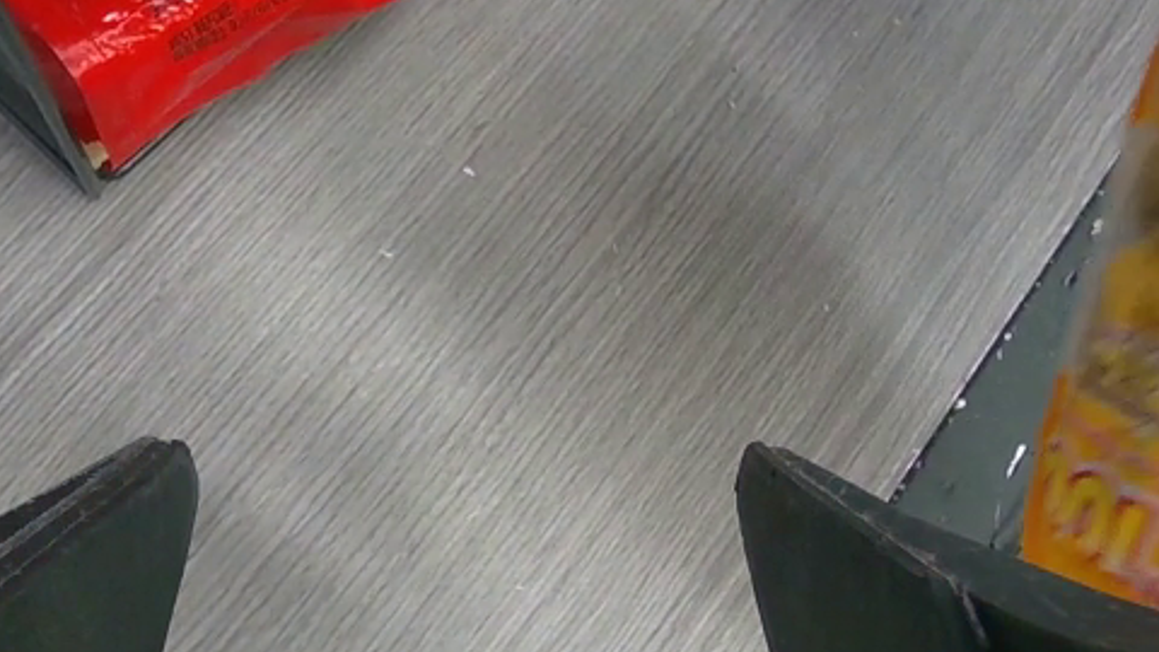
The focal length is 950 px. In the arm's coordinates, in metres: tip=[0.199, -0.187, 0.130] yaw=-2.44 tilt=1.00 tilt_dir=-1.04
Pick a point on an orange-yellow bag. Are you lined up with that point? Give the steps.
Orange-yellow bag: at (1140, 508)
Where the gripper would land if lowered vertically: (360, 451)
Offset right in the image ≈ 0.120 m
Offset up in the image ≈ -0.008 m
Image right, in the arm's axes = (cos(yaw), sin(yaw)) = (cos(-2.44), sin(-2.44)) = (-0.764, -0.645)
Image up, in the arm's axes = (-sin(yaw), cos(yaw)) = (0.645, -0.764)
Move = offset right × image right + offset up × image up = 0.120 × (-0.764, -0.645) + (-0.008) × (0.645, -0.764) = (-0.097, -0.071) m
Goal = tip + move = (0.199, -0.187) + (-0.097, -0.071) = (0.102, -0.258) m
Length of the move = √((-0.097)² + (-0.071)²) = 0.120 m
Lined up (within 0.02 m)? 0.120 ≥ 0.02, so no
